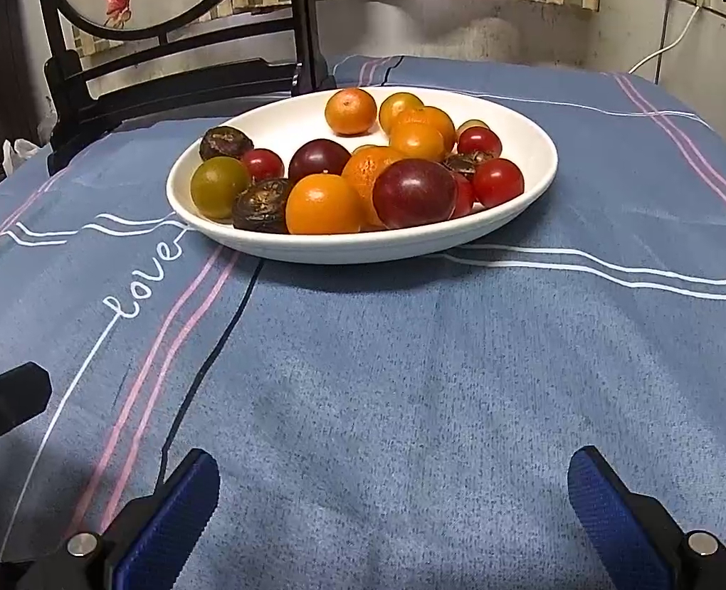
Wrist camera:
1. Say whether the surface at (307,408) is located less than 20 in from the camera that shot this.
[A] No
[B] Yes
B
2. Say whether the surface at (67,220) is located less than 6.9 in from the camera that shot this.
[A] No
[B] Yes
A
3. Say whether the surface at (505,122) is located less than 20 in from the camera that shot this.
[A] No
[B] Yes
B
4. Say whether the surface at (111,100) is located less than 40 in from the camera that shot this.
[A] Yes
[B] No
A
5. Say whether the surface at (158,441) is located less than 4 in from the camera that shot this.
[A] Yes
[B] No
B
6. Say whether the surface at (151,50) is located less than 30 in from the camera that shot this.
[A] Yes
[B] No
A
